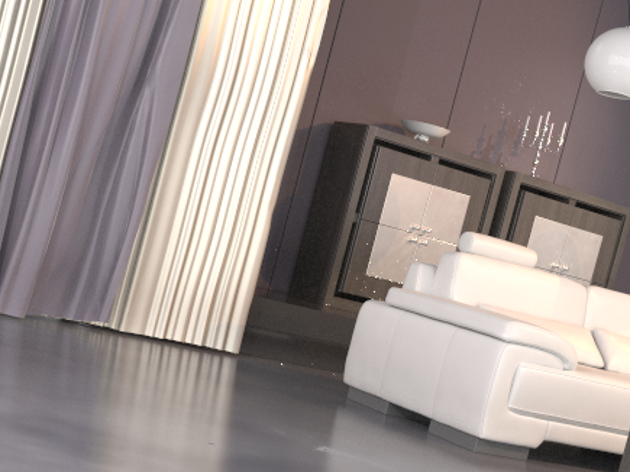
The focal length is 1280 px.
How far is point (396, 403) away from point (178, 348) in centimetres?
112

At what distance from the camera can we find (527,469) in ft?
16.2

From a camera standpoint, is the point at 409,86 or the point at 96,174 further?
the point at 409,86

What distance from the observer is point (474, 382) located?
16.6ft

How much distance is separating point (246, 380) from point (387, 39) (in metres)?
3.20

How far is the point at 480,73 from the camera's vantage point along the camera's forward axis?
8.39 metres

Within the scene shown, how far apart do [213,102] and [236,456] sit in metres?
2.79

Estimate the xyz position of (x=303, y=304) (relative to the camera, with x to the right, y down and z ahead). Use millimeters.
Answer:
(-65, 369, 6900)

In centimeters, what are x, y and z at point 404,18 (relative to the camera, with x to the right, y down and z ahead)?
(54, -133, 801)

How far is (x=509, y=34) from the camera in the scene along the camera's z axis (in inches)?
334

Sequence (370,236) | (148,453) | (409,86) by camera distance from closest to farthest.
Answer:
(148,453) → (370,236) → (409,86)

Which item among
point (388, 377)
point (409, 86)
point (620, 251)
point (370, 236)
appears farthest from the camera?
point (620, 251)

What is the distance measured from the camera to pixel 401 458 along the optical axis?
435 cm

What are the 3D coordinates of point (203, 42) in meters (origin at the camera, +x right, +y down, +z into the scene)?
(-0.52, -0.89, 5.94)

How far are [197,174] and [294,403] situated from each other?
56.7 inches

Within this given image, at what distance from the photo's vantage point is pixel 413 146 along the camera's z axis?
7672 millimetres

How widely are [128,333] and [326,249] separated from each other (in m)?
1.86

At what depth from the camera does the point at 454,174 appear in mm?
7854

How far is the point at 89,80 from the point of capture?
5.44 meters

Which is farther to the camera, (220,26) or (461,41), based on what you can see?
(461,41)

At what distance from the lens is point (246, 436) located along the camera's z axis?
12.9 ft

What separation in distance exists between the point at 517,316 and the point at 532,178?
102 inches

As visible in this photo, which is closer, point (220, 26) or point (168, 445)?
point (168, 445)
